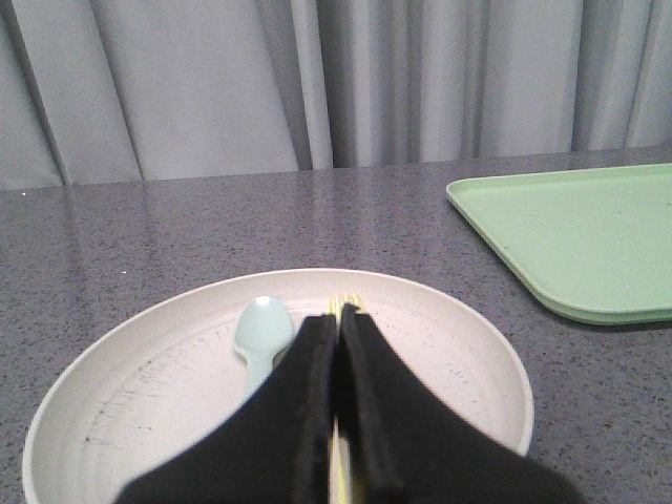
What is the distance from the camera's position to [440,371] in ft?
0.829

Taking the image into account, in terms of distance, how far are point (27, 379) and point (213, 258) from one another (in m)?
0.158

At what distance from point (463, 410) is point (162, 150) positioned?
51.5 cm

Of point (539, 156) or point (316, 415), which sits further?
point (539, 156)

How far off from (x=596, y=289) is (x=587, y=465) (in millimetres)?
149

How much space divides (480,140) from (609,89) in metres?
0.161

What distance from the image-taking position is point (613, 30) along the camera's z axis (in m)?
0.613

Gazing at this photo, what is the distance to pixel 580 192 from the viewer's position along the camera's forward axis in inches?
19.37

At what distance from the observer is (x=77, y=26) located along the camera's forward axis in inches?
22.00

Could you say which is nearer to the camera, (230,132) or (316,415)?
(316,415)

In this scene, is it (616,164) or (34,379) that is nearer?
(34,379)

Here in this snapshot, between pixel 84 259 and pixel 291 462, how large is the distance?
16.06 inches

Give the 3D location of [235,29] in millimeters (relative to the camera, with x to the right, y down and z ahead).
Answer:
(-113, -223, 580)

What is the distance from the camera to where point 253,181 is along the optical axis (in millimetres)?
613

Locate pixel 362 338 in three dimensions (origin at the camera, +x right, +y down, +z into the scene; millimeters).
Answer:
(5, 23, 108)

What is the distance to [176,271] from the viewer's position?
38.9cm

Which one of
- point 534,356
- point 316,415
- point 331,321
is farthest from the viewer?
point 534,356

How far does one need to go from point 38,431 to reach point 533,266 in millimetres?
299

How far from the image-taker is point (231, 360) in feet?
0.892

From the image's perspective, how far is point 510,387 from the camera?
0.703ft

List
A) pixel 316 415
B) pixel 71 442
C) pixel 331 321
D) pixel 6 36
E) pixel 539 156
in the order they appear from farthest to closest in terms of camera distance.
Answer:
pixel 539 156, pixel 6 36, pixel 71 442, pixel 331 321, pixel 316 415

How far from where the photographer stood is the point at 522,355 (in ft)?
0.878

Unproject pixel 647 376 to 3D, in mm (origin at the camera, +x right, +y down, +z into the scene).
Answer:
(146, 69, 244)
